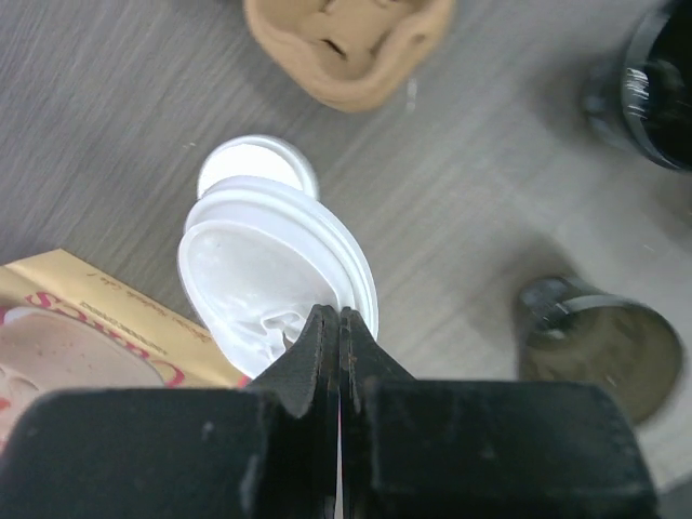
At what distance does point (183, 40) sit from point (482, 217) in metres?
0.263

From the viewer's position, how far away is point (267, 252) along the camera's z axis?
141 millimetres

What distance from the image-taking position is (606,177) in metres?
0.296

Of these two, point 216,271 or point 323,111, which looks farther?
point 323,111

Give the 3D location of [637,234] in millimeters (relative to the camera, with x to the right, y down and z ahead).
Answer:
(208, -20, 301)

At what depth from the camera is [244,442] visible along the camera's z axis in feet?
0.103

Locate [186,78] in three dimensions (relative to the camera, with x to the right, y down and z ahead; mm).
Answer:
(-124, -142, 327)

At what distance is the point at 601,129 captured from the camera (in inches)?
9.68

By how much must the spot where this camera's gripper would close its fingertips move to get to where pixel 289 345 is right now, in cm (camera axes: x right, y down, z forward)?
(-1.8, 1.3, 0.9)

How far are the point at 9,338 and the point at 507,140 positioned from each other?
0.360 m

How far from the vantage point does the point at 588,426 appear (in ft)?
0.106

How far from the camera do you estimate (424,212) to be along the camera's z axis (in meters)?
0.323

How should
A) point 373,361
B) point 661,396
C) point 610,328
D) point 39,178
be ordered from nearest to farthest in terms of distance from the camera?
point 373,361 → point 661,396 → point 610,328 → point 39,178

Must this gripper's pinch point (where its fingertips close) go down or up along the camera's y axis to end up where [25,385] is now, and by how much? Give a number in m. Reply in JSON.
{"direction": "down", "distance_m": 0.055}

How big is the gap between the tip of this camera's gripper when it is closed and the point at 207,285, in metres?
0.053

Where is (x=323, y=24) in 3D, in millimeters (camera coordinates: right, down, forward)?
(-15, -154, 273)

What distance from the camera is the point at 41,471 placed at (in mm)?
30

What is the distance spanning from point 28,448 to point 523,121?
32.2 cm

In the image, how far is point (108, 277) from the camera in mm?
379

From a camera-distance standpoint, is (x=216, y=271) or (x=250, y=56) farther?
(x=250, y=56)

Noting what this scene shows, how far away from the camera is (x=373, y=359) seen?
9.5cm

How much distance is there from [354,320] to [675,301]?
0.302 meters

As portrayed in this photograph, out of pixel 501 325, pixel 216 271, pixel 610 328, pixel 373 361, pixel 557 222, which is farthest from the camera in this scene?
pixel 501 325

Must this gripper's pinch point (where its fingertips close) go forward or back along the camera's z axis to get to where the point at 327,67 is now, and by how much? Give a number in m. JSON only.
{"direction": "forward", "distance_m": 0.096}

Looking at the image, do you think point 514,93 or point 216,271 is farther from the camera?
point 514,93

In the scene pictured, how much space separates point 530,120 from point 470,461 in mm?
311

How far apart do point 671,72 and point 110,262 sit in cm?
44.4
